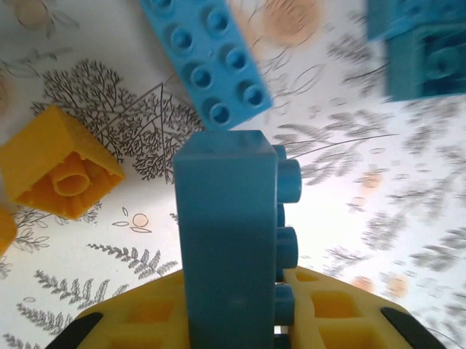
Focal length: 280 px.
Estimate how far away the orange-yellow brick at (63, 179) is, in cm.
11.1
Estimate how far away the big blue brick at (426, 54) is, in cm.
12.6
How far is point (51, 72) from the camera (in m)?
0.124
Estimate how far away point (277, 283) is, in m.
0.081
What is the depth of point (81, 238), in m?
0.140
